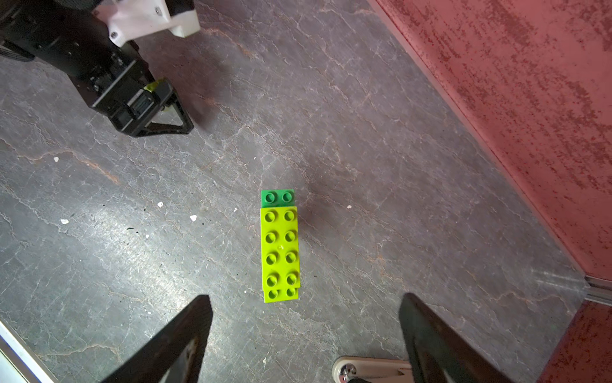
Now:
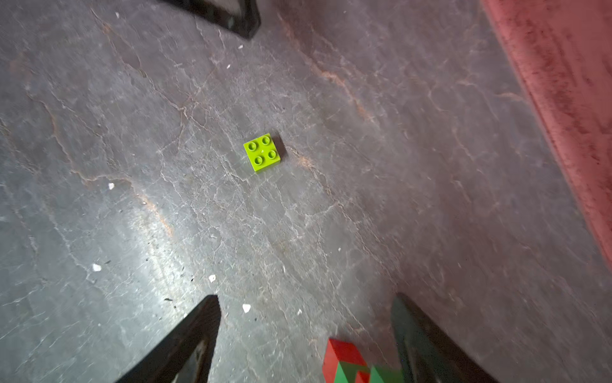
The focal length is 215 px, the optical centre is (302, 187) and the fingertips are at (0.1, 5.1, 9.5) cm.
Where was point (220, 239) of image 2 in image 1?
[158, 175]
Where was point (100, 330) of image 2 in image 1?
[83, 264]
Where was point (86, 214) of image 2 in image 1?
[42, 185]
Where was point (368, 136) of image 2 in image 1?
[256, 69]
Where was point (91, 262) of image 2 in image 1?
[58, 219]
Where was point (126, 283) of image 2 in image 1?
[93, 226]
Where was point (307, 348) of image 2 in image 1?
[248, 233]
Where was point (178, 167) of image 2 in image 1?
[107, 131]
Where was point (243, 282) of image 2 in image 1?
[185, 200]
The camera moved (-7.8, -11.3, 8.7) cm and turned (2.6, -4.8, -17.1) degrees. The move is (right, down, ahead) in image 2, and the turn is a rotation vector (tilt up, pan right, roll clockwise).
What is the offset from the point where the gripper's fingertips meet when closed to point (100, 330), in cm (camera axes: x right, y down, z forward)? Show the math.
Match in image 1: (83, 264)
Lens distortion: small
Without the rotation = (83, 264) rotated by (-2.6, 4.8, 17.1) degrees = (102, 207)
Shift in y = 207 − 330 = -123 px
Pixels from centre = 207 − 187 = 20 px
Depth = (focal length × move down − pixels from centre × move ahead) ÷ shift = (215 × (-11.3) − 20 × 8.7) ÷ (-123) = (-2429.5 − 174) ÷ (-123) = -2603.5 ÷ (-123) = 21.2 cm
Right of the camera ≈ -20.0 cm
Down from the camera ≈ 13.3 cm
Offset = (right, down, depth) − fingertips = (-20.0, 13.3, 21.2) − (0.1, 5.1, 9.5) = (-20.1, 8.2, 11.7) cm
Between the fingers? no
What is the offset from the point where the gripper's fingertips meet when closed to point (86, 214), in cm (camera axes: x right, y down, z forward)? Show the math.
Match in image 1: (42, 185)
Lens distortion: small
Without the rotation = (42, 185) rotated by (-2.6, 4.8, 17.1) degrees = (93, 128)
Shift in y = 128 − 214 = -86 px
Pixels from centre = 128 − 187 = -59 px
Depth = (focal length × move down − pixels from centre × move ahead) ÷ shift = (215 × (-11.3) − (-59) × 8.7) ÷ (-86) = (-2429.5 − (-513.3)) ÷ (-86) = -1916.2 ÷ (-86) = 22.3 cm
Right of the camera = (x − centre x) × depth ÷ focal length = (86 − 302) × 22.3 ÷ 215 = -22.4 cm
Down from the camera = (y − centre y) × depth ÷ focal length = (214 − 187) × 22.3 ÷ 215 = 2.8 cm
Offset = (right, down, depth) − fingertips = (-22.4, 2.8, 22.3) − (0.1, 5.1, 9.5) = (-22.5, -2.3, 12.8) cm
Between the fingers? no
